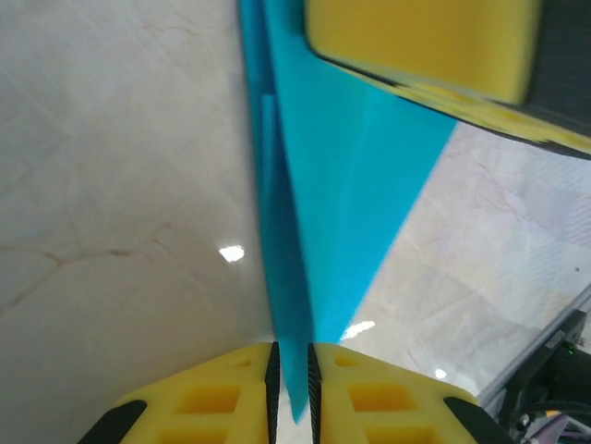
Which is further into the scene, the spot at pixel x=63, y=210 or the teal paper at x=342, y=185? Return JSON. Answer: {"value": "teal paper at x=342, y=185"}
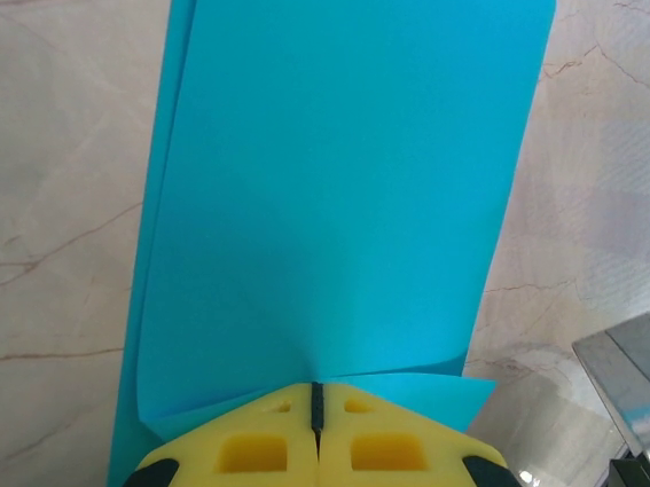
Which is further into the scene, the sheet at x=333, y=180 or the spot at pixel x=9, y=283? Return JSON. Answer: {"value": "sheet at x=333, y=180"}
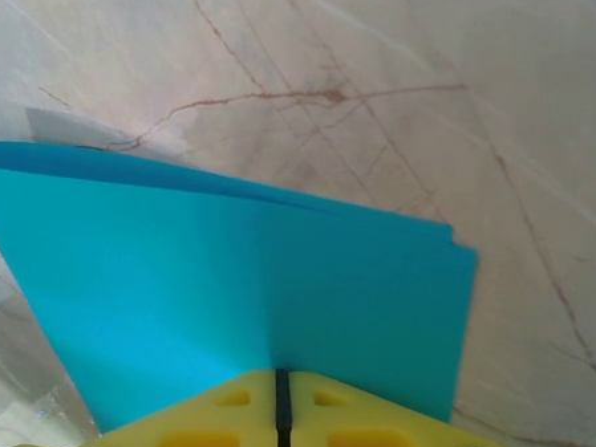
Which is further into the scene, the spot at pixel x=21, y=143 or the spot at pixel x=166, y=25? Return JSON. Answer: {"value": "spot at pixel x=21, y=143"}
